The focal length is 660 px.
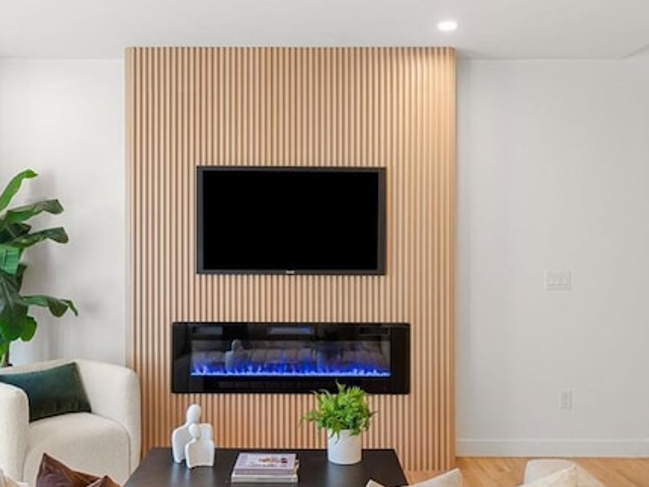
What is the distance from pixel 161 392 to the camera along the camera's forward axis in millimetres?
4080

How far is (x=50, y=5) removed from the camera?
11.0 ft

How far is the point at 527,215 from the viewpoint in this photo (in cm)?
436

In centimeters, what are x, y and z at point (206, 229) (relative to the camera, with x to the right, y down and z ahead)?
(-74, -9, 408)

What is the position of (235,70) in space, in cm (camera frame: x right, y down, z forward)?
(-56, -108, 408)

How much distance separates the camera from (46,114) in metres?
4.29

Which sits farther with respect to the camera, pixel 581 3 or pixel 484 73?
pixel 484 73

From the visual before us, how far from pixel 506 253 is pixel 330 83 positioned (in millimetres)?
1584

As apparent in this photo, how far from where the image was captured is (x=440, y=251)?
4.14m

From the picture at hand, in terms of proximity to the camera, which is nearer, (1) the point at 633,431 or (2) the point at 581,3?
(2) the point at 581,3

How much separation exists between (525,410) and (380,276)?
4.40 ft

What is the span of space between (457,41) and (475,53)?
0.92ft

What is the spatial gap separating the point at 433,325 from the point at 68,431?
221 centimetres

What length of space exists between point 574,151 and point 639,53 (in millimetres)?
761

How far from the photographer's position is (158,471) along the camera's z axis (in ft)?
9.49

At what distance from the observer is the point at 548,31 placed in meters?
3.81

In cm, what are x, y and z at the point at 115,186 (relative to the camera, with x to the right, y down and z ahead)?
(-139, -38, 431)

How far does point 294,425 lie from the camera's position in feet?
13.5

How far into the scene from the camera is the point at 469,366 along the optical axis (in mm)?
4340

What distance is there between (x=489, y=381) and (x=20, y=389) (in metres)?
2.84
